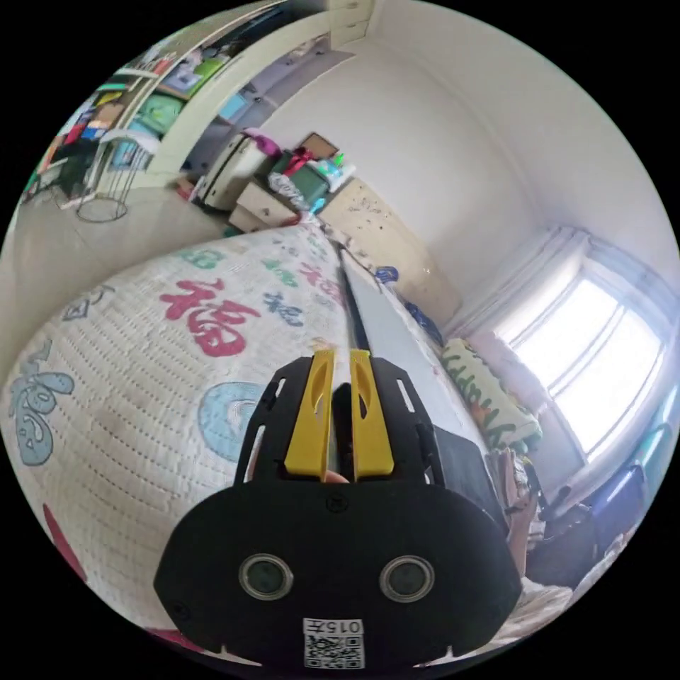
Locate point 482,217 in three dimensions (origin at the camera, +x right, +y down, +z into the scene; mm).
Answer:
(1873, -1750, 1952)

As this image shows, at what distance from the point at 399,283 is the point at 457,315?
105.0 centimetres

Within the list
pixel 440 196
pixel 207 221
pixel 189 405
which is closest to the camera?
pixel 189 405

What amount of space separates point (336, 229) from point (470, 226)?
73.02 inches

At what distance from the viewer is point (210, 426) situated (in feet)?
0.496

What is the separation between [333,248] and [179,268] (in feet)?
4.991

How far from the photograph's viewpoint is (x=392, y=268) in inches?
90.95

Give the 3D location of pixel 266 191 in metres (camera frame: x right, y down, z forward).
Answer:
(-0.662, -1.337, 1.333)

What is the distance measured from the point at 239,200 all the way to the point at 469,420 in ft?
7.880

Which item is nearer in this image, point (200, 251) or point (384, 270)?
point (200, 251)

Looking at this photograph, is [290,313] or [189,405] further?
[290,313]

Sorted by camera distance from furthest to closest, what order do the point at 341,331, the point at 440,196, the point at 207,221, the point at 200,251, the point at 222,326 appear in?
the point at 440,196 > the point at 207,221 > the point at 341,331 > the point at 200,251 > the point at 222,326

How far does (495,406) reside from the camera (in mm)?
1090

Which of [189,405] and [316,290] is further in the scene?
[316,290]

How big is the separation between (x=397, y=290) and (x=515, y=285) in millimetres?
1601

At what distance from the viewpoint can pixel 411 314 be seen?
2260 mm

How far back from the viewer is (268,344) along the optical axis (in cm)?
28.8

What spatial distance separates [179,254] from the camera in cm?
24.9

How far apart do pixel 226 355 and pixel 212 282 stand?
142 mm

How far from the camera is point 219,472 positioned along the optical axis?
0.427 ft

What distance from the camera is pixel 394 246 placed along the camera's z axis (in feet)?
7.261

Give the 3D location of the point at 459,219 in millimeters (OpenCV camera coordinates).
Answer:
(1521, -1663, 2035)

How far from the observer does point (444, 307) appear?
272.6cm
